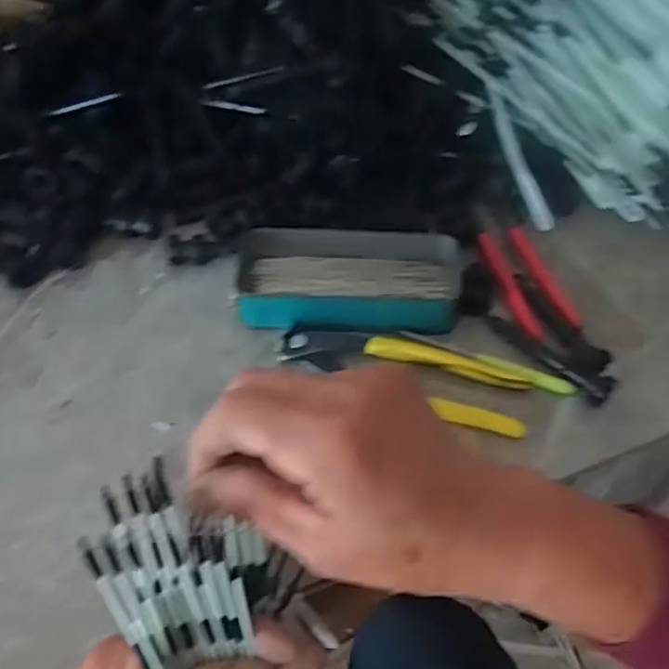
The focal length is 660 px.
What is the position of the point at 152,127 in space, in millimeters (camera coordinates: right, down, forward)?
(-143, -163, 518)

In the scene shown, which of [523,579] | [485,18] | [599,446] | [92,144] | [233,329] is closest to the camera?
[523,579]

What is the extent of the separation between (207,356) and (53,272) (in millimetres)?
143

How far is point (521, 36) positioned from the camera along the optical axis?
55.8 centimetres

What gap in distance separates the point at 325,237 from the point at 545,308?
16.2 cm

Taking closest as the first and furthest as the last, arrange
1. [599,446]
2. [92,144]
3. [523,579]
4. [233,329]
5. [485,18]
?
[523,579] → [599,446] → [233,329] → [92,144] → [485,18]

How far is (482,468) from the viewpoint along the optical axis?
0.805ft

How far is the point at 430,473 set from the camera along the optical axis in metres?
0.232

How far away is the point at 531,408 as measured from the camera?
1.366 ft

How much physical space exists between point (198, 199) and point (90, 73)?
0.473 feet

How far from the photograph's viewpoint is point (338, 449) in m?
0.219

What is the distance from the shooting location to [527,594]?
23.2 centimetres

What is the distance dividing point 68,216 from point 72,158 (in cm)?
4.5

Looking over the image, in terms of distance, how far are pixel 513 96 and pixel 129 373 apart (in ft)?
1.217

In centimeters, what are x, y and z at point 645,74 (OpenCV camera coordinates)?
(24.1, -20.2, 51.1)

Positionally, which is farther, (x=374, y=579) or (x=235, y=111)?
(x=235, y=111)

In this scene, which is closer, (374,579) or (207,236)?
(374,579)

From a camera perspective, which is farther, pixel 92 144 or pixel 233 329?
pixel 92 144

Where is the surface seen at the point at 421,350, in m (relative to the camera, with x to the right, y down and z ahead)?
(0.057, 0.011, 0.433)

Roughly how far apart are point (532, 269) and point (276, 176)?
20.8cm

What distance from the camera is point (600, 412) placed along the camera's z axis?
422 mm

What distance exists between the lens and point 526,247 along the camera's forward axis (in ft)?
1.624

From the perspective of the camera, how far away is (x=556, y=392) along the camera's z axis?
42.1cm
